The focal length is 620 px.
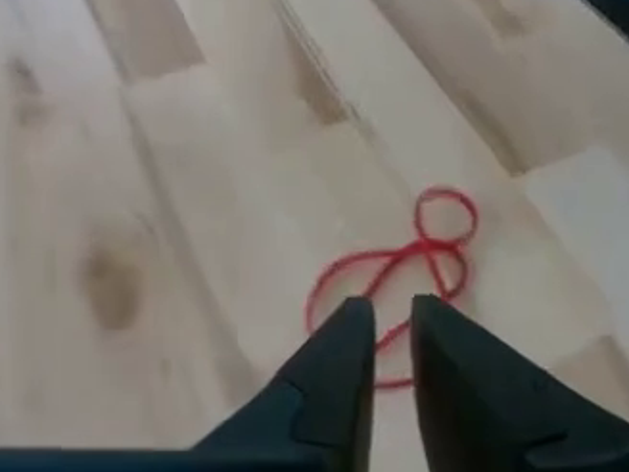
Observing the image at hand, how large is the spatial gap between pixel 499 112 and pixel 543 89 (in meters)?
0.025

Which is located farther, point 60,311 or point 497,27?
point 497,27

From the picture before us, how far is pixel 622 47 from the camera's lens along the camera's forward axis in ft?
0.907

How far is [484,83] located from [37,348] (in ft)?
0.676

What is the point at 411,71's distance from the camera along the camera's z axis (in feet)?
0.904

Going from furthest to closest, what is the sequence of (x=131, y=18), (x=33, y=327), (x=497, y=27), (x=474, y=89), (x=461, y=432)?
(x=131, y=18)
(x=497, y=27)
(x=474, y=89)
(x=33, y=327)
(x=461, y=432)

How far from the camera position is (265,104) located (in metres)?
0.270

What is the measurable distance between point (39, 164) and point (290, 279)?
0.396 ft

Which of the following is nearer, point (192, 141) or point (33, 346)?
point (33, 346)

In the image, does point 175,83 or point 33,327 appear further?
point 175,83

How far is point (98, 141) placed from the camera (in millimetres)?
265

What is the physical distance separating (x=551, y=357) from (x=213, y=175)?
14.3cm

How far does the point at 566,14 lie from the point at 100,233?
234 millimetres

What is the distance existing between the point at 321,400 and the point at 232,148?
20.1 cm

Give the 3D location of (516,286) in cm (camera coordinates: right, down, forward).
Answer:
(7.1, 1.8, 21.5)

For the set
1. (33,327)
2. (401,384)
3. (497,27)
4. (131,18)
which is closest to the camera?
(401,384)

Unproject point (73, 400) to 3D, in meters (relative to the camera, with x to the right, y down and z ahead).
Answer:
(-0.077, 0.053, 0.205)

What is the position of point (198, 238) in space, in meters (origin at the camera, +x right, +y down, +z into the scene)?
(-0.043, 0.001, 0.235)

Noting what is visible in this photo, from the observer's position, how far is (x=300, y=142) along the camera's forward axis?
25.7cm

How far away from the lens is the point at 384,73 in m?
0.276

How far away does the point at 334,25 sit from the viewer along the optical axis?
29.6 cm

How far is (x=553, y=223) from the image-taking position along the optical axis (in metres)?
0.228

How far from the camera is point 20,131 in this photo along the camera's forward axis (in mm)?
272
